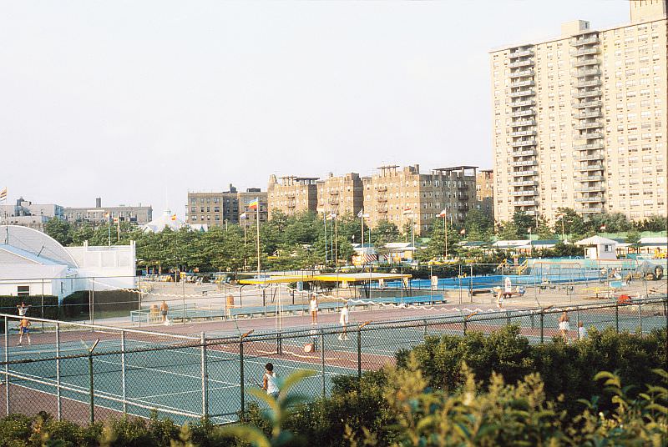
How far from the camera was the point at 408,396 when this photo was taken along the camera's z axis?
5148 millimetres

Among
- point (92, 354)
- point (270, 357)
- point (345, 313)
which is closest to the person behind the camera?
point (92, 354)

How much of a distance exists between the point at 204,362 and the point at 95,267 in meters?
45.9

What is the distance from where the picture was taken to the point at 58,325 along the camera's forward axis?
18.2 metres

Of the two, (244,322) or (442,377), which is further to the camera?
(244,322)

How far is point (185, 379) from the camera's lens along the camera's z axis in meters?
24.1

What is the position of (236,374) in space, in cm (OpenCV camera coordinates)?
(-311, 483, 2503)

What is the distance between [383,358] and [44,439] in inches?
714

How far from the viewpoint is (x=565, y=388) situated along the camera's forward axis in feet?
47.8

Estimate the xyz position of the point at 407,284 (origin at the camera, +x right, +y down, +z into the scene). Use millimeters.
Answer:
(6278, 5274, 67188)

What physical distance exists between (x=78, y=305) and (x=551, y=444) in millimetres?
44291

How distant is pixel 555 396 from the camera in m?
13.8

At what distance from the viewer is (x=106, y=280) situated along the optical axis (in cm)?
5572

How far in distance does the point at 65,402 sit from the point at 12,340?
17.6 meters

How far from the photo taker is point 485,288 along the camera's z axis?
206ft

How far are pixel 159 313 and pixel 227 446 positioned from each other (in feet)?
116

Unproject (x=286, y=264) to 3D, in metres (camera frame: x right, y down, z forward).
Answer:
(-4.74, 4.16, 78.62)

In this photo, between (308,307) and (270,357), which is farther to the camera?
(308,307)

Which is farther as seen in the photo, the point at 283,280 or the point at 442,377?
the point at 283,280

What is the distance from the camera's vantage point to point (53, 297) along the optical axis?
4516 centimetres

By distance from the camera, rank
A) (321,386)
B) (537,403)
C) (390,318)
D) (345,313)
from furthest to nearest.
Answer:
(390,318) > (345,313) > (321,386) > (537,403)

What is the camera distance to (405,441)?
5562mm

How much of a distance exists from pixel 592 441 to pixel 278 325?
31474mm
